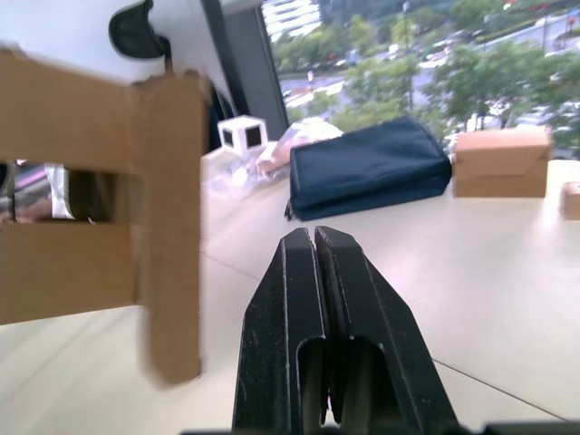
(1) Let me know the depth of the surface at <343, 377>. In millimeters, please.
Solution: Roughly 63 mm.
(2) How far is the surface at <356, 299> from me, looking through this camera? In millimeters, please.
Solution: Roughly 65 mm.
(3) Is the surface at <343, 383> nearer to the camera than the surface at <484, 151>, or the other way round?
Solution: The surface at <343, 383>, I think.
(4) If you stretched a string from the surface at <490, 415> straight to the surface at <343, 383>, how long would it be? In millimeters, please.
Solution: It comes to 221 mm.
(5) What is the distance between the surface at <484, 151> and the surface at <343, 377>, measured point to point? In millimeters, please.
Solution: Around 404 mm, point to point.
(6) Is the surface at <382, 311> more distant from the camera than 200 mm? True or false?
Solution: False.
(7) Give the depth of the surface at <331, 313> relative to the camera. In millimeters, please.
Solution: 66 mm or so.
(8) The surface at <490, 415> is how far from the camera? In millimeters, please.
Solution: The depth is 224 mm.
